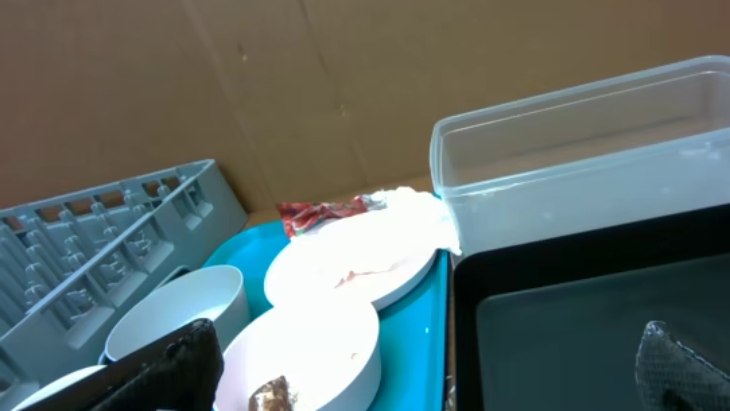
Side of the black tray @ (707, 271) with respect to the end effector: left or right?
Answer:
Right.
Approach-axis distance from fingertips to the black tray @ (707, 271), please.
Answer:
20.5 centimetres.
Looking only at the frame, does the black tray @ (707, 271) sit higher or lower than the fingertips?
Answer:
Higher.
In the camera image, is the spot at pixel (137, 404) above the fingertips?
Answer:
No.
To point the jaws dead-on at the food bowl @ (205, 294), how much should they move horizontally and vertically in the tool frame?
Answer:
23.0 centimetres left; 21.8 centimetres down.
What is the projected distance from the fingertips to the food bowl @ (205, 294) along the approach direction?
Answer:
28.7 centimetres.
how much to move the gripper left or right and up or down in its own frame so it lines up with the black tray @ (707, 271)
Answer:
21.4 centimetres right; 12.8 centimetres down.
